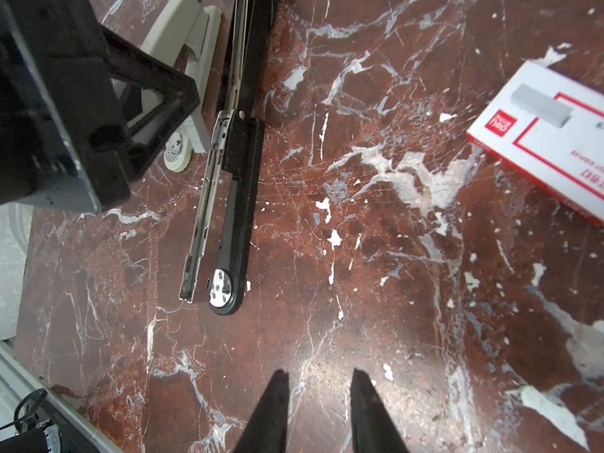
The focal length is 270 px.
the staples at pixel (581, 150) camera distance ... 4.3 inches
the surface at (392, 303) / the surface at (96, 171) distance ... 5.9 inches
the surface at (96, 171) depth from viewpoint ... 3.8 inches
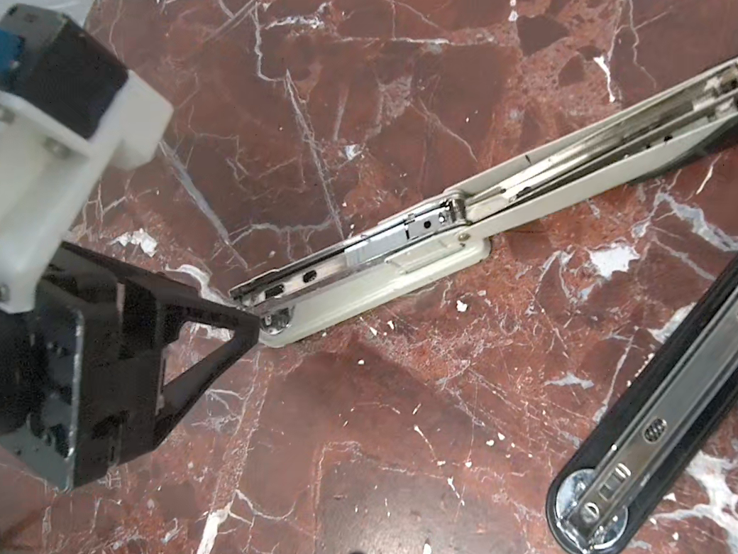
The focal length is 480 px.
the surface at (296, 457) camera distance ... 11.0 inches
the surface at (236, 314) / the beige stapler at pixel (474, 225) distance ... 5.0 inches
the beige stapler at pixel (474, 225) depth from viewpoint ... 9.0 inches
